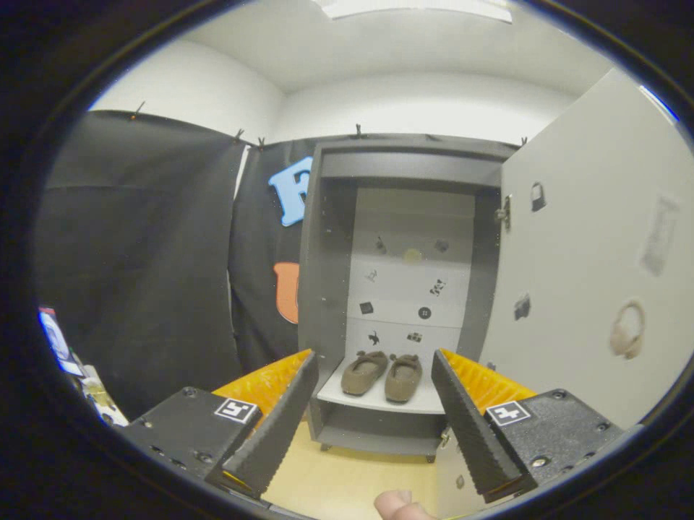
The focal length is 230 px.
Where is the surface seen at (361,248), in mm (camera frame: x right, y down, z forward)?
(43, -38, 682)

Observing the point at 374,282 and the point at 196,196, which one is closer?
the point at 374,282

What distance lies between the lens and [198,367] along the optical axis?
79.7cm

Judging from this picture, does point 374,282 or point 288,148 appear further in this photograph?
point 288,148

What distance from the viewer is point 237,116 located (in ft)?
3.77

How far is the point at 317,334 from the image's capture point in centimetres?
47.8

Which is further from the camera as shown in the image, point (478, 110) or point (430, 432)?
point (478, 110)

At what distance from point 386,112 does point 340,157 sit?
1.06 metres

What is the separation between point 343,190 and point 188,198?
741 millimetres

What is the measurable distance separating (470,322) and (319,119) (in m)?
1.59

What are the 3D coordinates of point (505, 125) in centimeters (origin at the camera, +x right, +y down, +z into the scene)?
(79.8, -83.1, 79.2)

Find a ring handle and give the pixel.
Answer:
(627, 331)

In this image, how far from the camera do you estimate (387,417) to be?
0.57 m

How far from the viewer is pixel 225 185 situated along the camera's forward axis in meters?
0.96

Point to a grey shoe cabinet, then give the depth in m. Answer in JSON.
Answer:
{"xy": [327, 288], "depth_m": 0.515}

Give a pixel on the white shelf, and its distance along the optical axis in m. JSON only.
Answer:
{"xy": [378, 401], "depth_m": 0.443}

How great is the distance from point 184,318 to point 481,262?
1.12m

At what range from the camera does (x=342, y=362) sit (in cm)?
64.1

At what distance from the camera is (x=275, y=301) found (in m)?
0.98

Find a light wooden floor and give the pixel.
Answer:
[345,484]

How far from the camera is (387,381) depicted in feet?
1.52
